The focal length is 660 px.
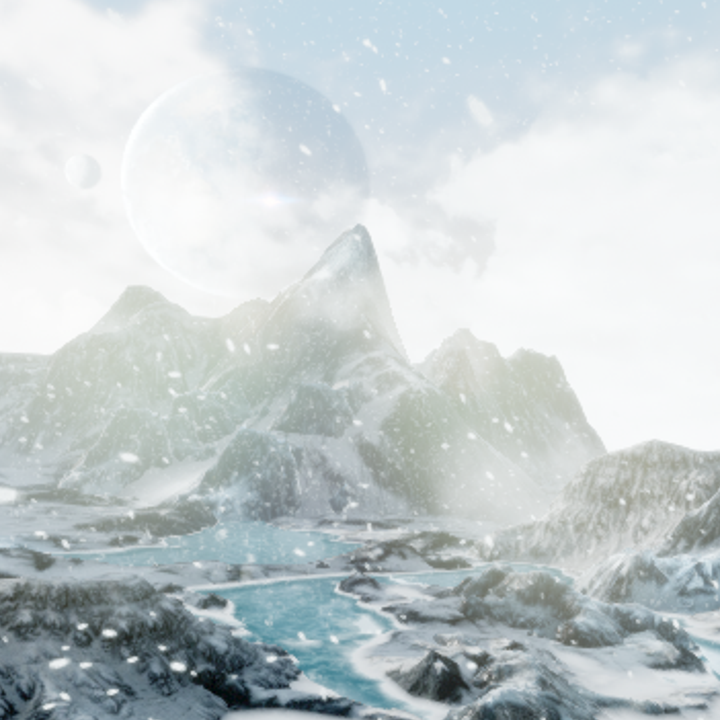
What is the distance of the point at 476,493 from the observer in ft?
164

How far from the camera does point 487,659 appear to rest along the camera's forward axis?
11.7 m

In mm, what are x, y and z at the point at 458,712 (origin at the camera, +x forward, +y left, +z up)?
(9051, -1263, -4626)

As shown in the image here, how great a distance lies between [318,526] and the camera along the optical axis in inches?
1503

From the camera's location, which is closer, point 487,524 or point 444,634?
point 444,634

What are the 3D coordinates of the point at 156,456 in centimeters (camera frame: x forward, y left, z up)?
(5393, 1681, -795)

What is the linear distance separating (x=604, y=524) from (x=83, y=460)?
4193 centimetres

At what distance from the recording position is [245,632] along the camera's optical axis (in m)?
13.6

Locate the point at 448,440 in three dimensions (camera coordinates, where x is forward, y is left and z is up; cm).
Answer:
(5309, -685, -635)

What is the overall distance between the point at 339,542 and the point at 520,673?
2193 centimetres

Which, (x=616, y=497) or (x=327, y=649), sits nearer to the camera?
(x=327, y=649)

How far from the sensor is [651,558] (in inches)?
777

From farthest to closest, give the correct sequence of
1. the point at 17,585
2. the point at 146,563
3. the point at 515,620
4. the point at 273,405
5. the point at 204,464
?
1. the point at 273,405
2. the point at 204,464
3. the point at 146,563
4. the point at 515,620
5. the point at 17,585

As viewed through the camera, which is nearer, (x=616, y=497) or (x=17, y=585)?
(x=17, y=585)

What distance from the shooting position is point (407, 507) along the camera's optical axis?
47.3 metres

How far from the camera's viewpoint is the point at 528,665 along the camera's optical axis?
10693mm

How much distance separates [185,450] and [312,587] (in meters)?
38.9

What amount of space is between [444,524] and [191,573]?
2603 centimetres

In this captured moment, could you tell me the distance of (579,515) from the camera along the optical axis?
2886cm

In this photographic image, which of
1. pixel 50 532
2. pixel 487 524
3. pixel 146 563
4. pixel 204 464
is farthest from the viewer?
pixel 204 464

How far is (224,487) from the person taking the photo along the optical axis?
44120mm

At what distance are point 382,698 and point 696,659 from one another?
258 inches

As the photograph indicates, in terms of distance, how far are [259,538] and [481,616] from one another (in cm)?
2141
